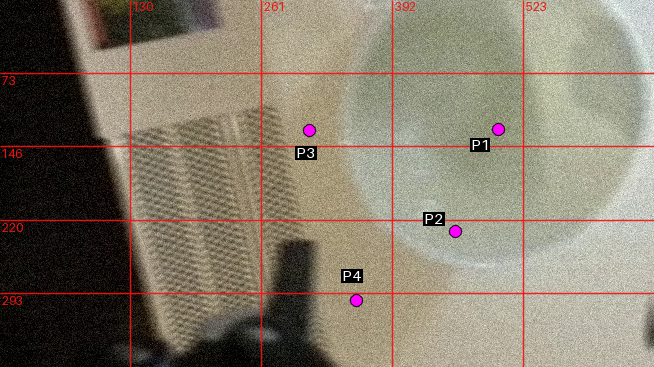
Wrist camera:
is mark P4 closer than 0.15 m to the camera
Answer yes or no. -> no
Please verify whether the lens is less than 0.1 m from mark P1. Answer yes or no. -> no
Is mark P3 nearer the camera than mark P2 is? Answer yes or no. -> no
